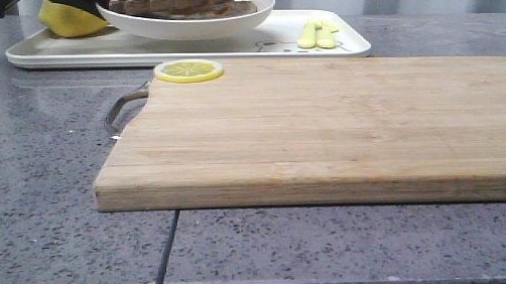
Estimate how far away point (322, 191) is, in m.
0.256
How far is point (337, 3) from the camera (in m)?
0.815
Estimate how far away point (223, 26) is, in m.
0.490
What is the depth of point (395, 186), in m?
0.256
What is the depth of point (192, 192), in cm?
25.2
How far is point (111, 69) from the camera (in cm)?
49.0
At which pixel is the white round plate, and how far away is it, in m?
(185, 29), 0.477 m
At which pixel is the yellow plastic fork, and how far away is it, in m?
(306, 40), 0.561 m
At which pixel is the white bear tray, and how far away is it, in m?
(297, 40), 0.563 m
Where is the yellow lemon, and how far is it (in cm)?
(62, 19), 58.2 cm
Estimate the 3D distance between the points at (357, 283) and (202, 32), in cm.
34.1
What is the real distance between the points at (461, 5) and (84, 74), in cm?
61.2
